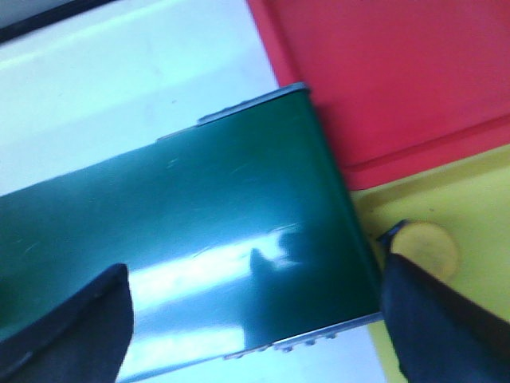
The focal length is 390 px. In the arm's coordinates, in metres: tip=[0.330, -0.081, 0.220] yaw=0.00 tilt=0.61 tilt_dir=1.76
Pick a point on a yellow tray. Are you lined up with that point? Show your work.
Yellow tray: at (463, 195)
Spot straight below the gripper: (289, 284)
Error right in the image: about 0.132 m
Error up in the image: about 0.063 m
Image right, in the arm's axes = (cos(yaw), sin(yaw)) = (cos(0.00), sin(0.00)) = (1.000, 0.000)
Image up, in the arm's axes = (-sin(yaw), cos(yaw)) = (0.000, 1.000)
Move = error right * image right + error up * image up = 0.132 * (1.000, 0.000) + 0.063 * (0.000, 1.000) = (0.132, 0.063) m
New position = tip + move = (0.330, -0.081) + (0.132, 0.063) = (0.462, -0.018) m
Length of the move = sqrt(0.132^2 + 0.063^2) = 0.146 m
Lined up (within 0.02 m)? 0.146 >= 0.02, so no
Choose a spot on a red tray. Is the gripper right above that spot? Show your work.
Red tray: at (408, 77)
Spot straight below the gripper: (289, 284)
Error right in the image: about 0.101 m
Error up in the image: about 0.162 m
Image right, in the arm's axes = (cos(yaw), sin(yaw)) = (cos(0.00), sin(0.00)) = (1.000, 0.000)
Image up, in the arm's axes = (-sin(yaw), cos(yaw)) = (0.000, 1.000)
Move = error right * image right + error up * image up = 0.101 * (1.000, 0.000) + 0.162 * (0.000, 1.000) = (0.101, 0.162) m
New position = tip + move = (0.330, -0.081) + (0.101, 0.162) = (0.431, 0.081) m
Length of the move = sqrt(0.101^2 + 0.162^2) = 0.191 m
Lined up (within 0.02 m)? 0.191 >= 0.02, so no
